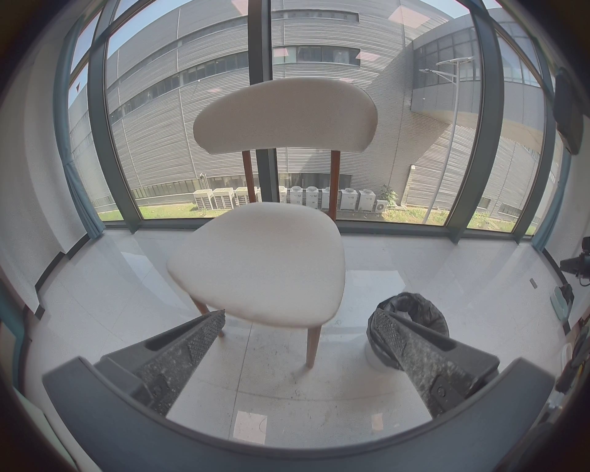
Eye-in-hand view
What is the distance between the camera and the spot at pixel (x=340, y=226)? In this image, the depth of the spot at pixel (x=340, y=226) is roughly 107.2 centimetres.
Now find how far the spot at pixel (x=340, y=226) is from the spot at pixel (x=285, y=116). The segment joining the spot at pixel (x=285, y=116) and the spot at pixel (x=340, y=226) has a length of 85.1 centimetres.
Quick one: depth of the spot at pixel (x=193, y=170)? The z-distance from the camera to the spot at pixel (x=193, y=170) is 95.2 centimetres.
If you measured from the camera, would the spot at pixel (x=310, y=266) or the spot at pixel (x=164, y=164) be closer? Of the spot at pixel (x=310, y=266) and the spot at pixel (x=164, y=164), the one in front from the camera's view is the spot at pixel (x=310, y=266).
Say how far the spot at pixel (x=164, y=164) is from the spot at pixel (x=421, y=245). A straight line from the spot at pixel (x=164, y=164) to the spot at pixel (x=421, y=245) would be 201.8 centimetres long.
